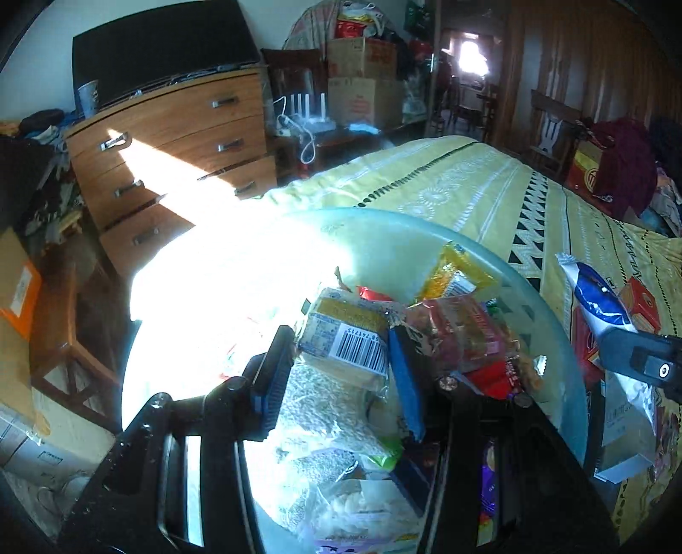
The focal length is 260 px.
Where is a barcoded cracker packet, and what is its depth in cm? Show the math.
Pixel: (344, 335)
Opposite edges: (305, 323), (387, 350)
Apparent span = sqrt((387 - 305)**2 + (350 - 323)**2) = 86 px
True span ~ 3.7 cm
Depth = focal length * true span / apparent span = 260 * 3.7 / 86 = 11.2 cm
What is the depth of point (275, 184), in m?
1.078
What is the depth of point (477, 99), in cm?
170.7
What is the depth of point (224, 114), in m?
0.789
